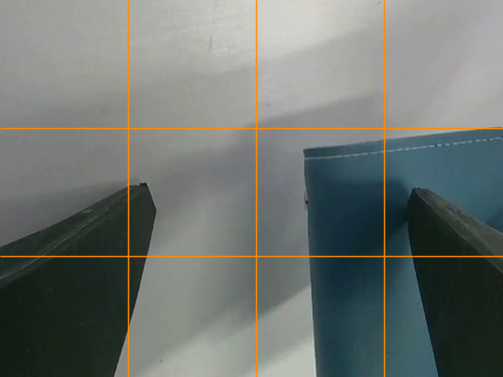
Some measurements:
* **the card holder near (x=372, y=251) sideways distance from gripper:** Right: 0.028 m
